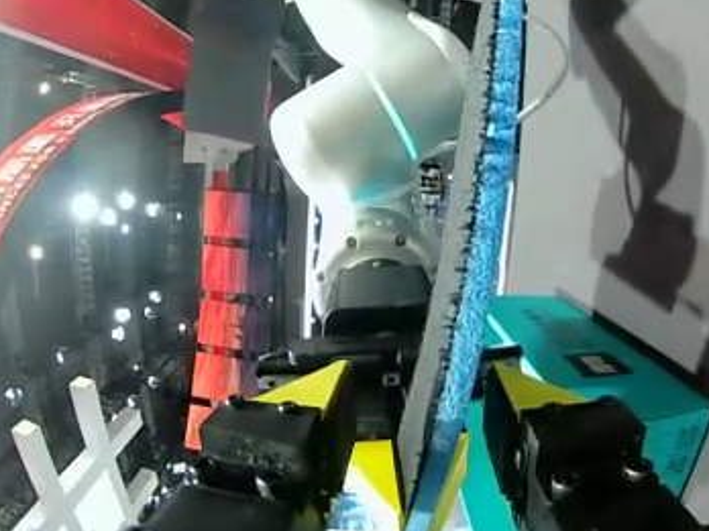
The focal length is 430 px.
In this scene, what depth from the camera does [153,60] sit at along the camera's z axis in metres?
4.182

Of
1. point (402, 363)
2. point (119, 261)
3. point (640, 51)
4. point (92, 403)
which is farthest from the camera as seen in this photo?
point (119, 261)

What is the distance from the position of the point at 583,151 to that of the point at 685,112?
0.231 m

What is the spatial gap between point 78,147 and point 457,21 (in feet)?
13.489

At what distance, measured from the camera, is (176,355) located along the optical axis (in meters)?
6.128

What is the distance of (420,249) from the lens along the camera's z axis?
0.963 feet

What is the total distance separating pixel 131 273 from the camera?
5.205 meters

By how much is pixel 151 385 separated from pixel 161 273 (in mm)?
1654

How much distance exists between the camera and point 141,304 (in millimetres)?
5467

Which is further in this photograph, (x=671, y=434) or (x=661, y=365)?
(x=661, y=365)

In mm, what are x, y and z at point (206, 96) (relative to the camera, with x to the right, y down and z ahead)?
(-863, -902, 2193)

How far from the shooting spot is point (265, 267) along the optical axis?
5.894m

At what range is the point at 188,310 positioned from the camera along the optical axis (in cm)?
603.5

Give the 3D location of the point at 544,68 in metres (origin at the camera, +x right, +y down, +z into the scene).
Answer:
(0.342, -0.363, 0.677)

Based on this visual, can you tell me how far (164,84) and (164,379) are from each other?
4106mm

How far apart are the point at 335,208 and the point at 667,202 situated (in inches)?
12.70

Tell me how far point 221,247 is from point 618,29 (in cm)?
587.6

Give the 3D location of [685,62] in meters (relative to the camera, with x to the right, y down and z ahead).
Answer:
(0.314, -0.193, 0.290)

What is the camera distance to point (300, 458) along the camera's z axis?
0.072m

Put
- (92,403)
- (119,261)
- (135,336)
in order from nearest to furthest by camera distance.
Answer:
(92,403) < (119,261) < (135,336)

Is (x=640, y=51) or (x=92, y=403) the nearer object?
(x=640, y=51)

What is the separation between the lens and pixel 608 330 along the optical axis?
1.467ft

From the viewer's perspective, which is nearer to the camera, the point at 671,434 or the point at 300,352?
the point at 300,352
